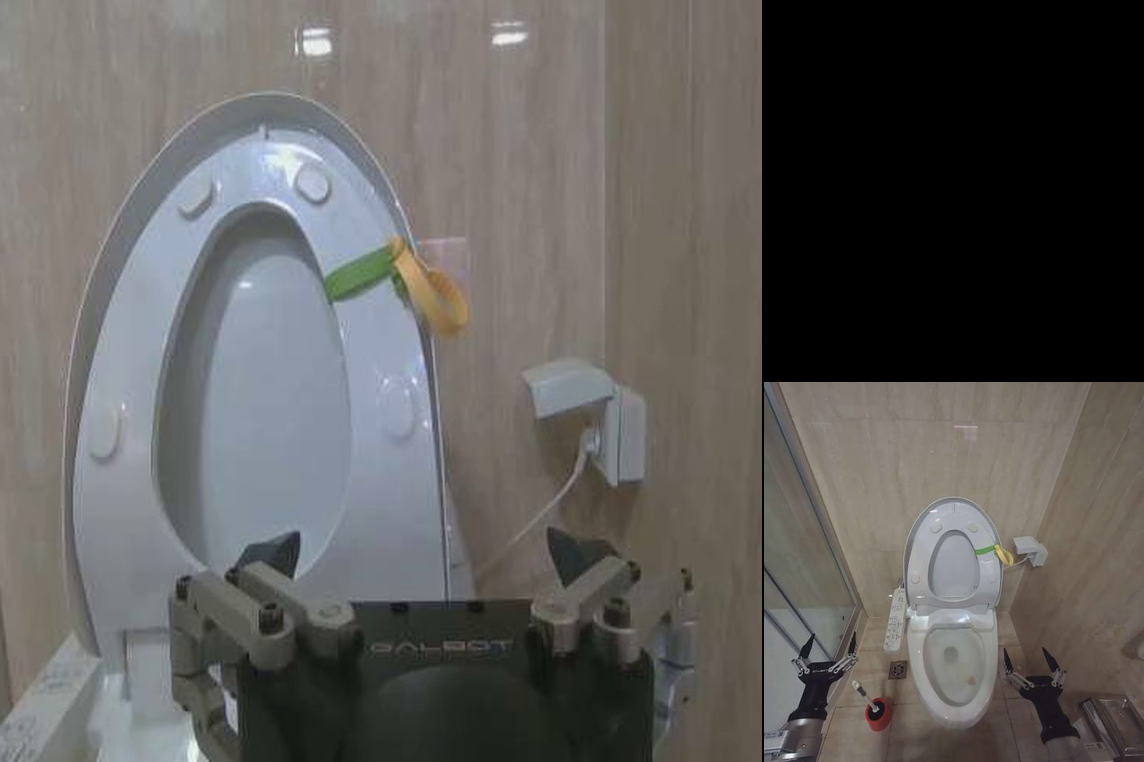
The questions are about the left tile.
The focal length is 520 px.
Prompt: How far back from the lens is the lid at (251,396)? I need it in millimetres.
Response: About 561 mm.

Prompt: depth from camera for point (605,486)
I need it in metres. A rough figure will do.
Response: The camera is 0.85 m from point (605,486).

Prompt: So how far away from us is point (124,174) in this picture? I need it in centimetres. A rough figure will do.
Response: It's about 84 cm away.

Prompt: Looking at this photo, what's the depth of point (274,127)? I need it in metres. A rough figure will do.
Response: It's 0.60 m away.

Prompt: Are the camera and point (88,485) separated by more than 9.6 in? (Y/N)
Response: Y.

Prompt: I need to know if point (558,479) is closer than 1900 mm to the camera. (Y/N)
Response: Y.

